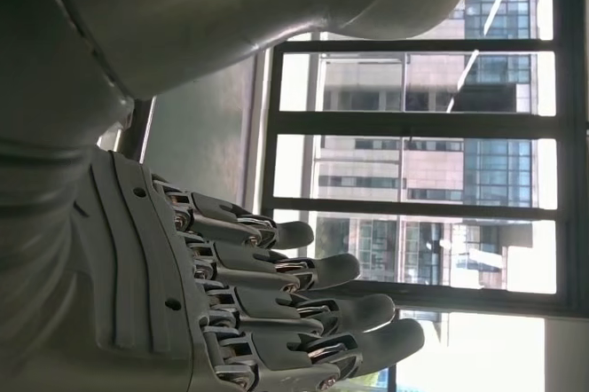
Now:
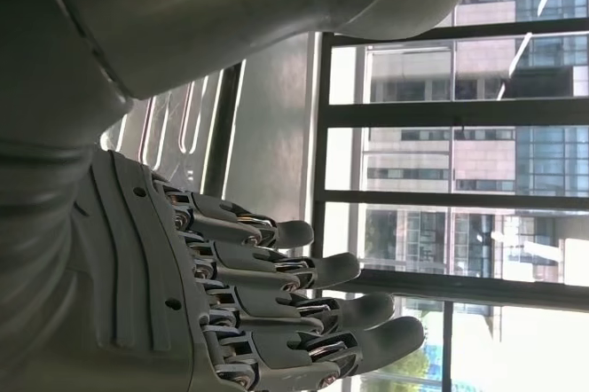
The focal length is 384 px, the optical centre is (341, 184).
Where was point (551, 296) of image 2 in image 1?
[493, 302]
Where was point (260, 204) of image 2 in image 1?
hidden
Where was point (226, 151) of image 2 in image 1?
[138, 154]
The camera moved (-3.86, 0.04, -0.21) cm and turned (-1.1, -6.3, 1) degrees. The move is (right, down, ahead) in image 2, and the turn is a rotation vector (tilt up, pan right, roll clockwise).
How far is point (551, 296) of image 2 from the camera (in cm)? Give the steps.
Match in image 1: (493, 302)
Lens distortion: small
Corrected for the turn = (493, 302) rotated by (1.1, 6.3, -1) degrees = (545, 297)
Shift in x = 545 - 551 = -6 px, too small to triangulate
Estimated depth ~ 213.3 cm
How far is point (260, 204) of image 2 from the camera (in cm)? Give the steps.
Match in image 1: hidden, so can't triangulate
Estimated depth ~ 60.3 cm
